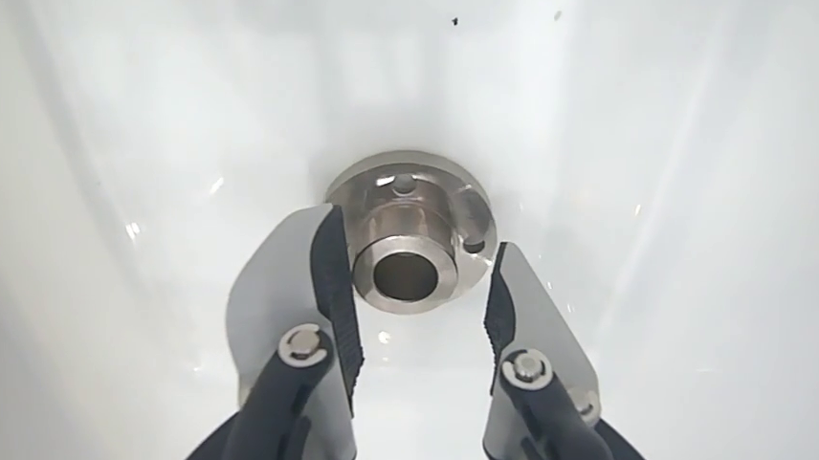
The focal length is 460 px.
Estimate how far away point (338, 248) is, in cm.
11.8
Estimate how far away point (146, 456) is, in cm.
23.2
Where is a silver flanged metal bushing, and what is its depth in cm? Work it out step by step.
Pixel: (407, 232)
Edges: (391, 152), (441, 305)
Apparent size = sqrt((441 - 391)^2 + (305 - 152)^2) = 161 px
True size: about 4.6 cm
Depth = focal length * true size / apparent size = 460 * 4.6 / 161 = 13.1 cm
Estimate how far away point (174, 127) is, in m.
0.127
